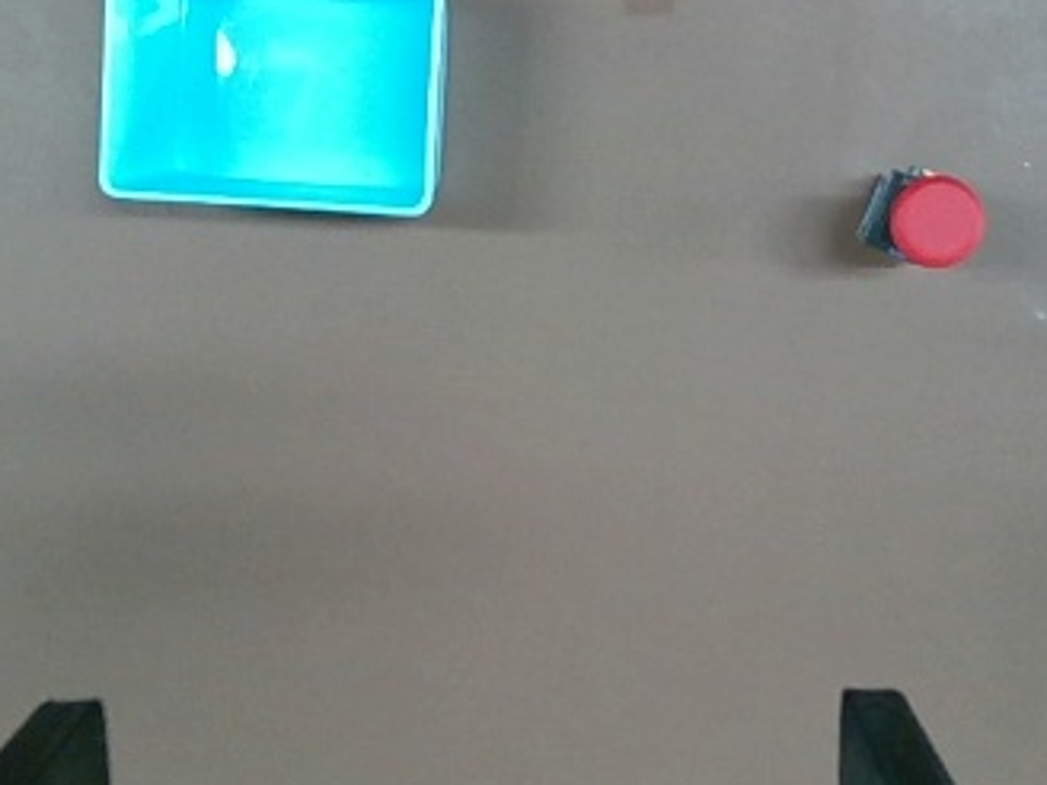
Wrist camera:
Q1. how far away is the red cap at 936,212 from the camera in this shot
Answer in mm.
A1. I'd say 512 mm.

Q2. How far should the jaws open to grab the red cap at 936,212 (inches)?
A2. Approximately 1.6 in.

